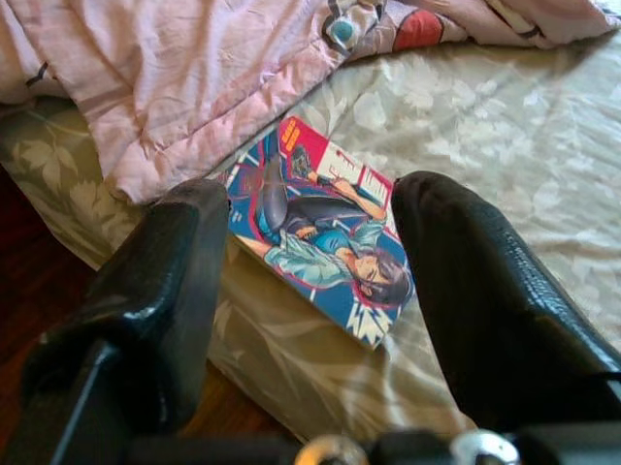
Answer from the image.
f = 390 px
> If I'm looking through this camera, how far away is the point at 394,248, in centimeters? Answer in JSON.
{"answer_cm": 34.2}
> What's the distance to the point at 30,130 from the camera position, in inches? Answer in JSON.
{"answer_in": 16.4}
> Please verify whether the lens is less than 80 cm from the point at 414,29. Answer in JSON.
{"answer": true}
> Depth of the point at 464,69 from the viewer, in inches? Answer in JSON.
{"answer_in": 19.1}
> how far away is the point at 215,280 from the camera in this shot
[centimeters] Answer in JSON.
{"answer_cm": 8.3}
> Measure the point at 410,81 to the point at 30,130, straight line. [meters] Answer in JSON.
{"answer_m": 0.428}
